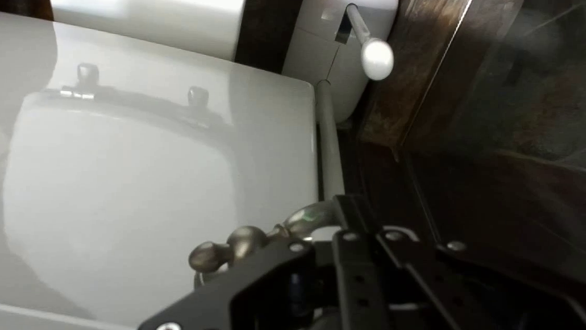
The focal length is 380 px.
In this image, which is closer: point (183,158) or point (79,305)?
point (79,305)

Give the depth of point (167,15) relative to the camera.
429 mm

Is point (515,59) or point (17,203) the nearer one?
point (17,203)

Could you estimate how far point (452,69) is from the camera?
633 mm

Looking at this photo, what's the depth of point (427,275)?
100 mm

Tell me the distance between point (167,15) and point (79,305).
361 mm

